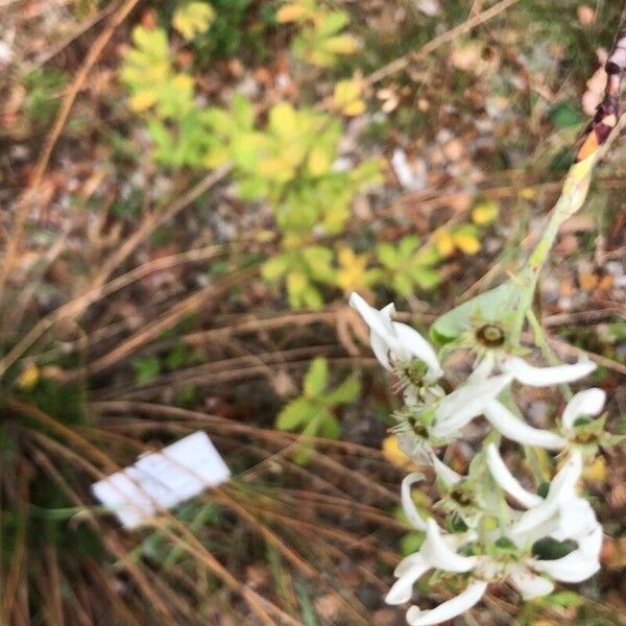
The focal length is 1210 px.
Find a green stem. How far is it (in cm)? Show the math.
Pixel: (549, 237)
Endpoints: (513, 343), (595, 153)
Span in pixels = sqrt((595 - 513)^2 + (343 - 153)^2) = 207 px
Actual span: about 3.7 cm
Depth = focal length * actual span / span in pixels = 1210 * 3.7 / 207 = 21.6 cm
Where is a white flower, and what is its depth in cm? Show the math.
Pixel: (505, 547)
Endpoints: (386, 597), (593, 511)
Span in pixels = sqrt((593 - 386)^2 + (597 - 511)^2) = 224 px
Actual span: about 4.0 cm
Depth = focal length * actual span / span in pixels = 1210 * 4.0 / 224 = 21.6 cm
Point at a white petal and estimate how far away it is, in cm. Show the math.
Pixel: (547, 372)
Endpoints: (502, 367), (593, 370)
Span in pixels = sqrt((593 - 502)^2 + (370 - 367)^2) = 91 px
Actual span: about 1.6 cm
Depth = focal length * actual span / span in pixels = 1210 * 1.6 / 91 = 21.3 cm
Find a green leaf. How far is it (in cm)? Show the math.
Pixel: (473, 311)
Endpoints: (430, 336), (518, 289)
Span in pixels = sqrt((518 - 430)^2 + (336 - 289)^2) = 100 px
Actual span: about 1.7 cm
Depth = focal length * actual span / span in pixels = 1210 * 1.7 / 100 = 20.6 cm
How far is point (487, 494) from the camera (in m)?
0.220
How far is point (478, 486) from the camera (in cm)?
22.0
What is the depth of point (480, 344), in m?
0.212
